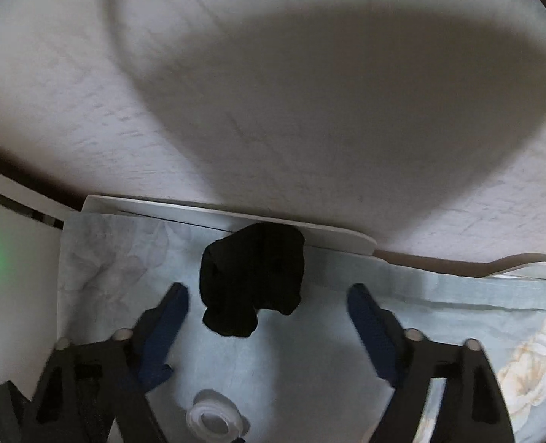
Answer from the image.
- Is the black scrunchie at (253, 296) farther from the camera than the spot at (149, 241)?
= no
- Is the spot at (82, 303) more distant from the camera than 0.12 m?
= yes
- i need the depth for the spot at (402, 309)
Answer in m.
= 0.127
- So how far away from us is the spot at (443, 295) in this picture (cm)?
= 12.1
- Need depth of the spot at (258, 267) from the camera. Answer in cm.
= 12.5
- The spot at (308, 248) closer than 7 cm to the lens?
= no
